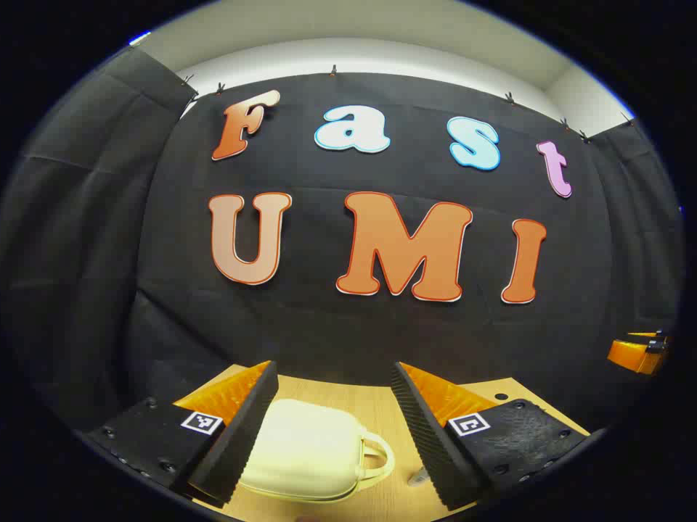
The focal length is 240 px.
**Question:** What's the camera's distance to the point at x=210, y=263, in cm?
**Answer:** 70.8 cm.

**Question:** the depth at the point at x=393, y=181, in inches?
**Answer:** I'd estimate 24.1 in.

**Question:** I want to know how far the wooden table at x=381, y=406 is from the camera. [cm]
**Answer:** Approximately 71.6 cm.

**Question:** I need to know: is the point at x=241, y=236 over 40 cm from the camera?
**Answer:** yes

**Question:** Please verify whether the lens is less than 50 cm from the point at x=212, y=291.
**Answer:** no

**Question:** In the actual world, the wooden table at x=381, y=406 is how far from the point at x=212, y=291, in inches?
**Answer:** It's about 31.4 in.

